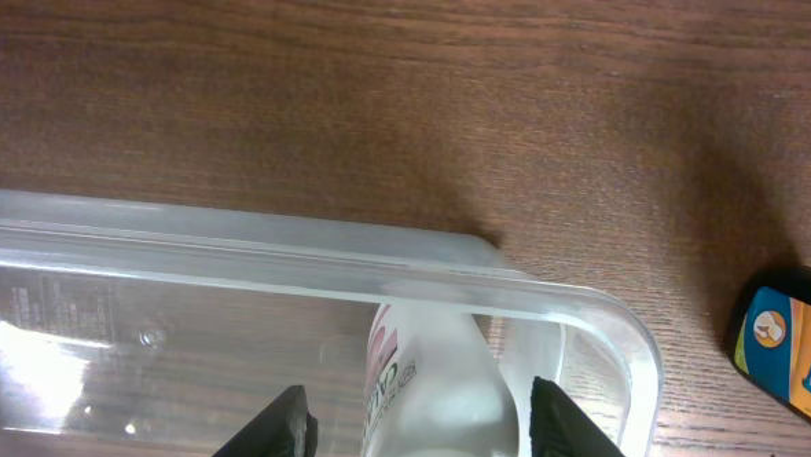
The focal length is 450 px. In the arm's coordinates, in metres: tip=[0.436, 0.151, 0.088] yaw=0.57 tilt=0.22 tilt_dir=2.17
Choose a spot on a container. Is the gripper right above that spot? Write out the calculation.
Container: at (156, 310)
Spot straight below the gripper: (404, 280)
Error right in the picture ≈ -0.110 m
Error up in the picture ≈ -0.015 m
Picture right, in the arm's axes = (cos(yaw), sin(yaw)) = (cos(0.57), sin(0.57)) = (0.842, 0.540)
Picture up, in the arm's axes = (-sin(yaw), cos(yaw)) = (-0.540, 0.842)
Move = error right × picture right + error up × picture up = -0.110 × (0.842, 0.540) + (-0.015) × (-0.540, 0.842) = (-0.085, -0.072) m
Target = tip + move = (0.436, 0.151) + (-0.085, -0.072) = (0.351, 0.079) m
Length of the move = √((-0.085)² + (-0.072)²) = 0.111 m
Lined up (within 0.02 m)? 0.111 ≥ 0.02, so no
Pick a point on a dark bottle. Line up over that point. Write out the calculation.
Dark bottle: at (785, 332)
Spot straight below the gripper: (404, 280)
Error right in the picture ≈ 0.139 m
Error up in the picture ≈ -0.009 m
Picture right, in the arm's axes = (cos(yaw), sin(yaw)) = (cos(0.57), sin(0.57)) = (0.842, 0.540)
Picture up, in the arm's axes = (-sin(yaw), cos(yaw)) = (-0.540, 0.842)
Move = error right × picture right + error up × picture up = 0.139 × (0.842, 0.540) + (-0.009) × (-0.540, 0.842) = (0.122, 0.067) m
Target = tip + move = (0.436, 0.151) + (0.122, 0.067) = (0.558, 0.218) m
Length of the move = √(0.122² + 0.067²) = 0.139 m
Lined up before the move (within 0.02 m)? 0.139 ≥ 0.02, so no
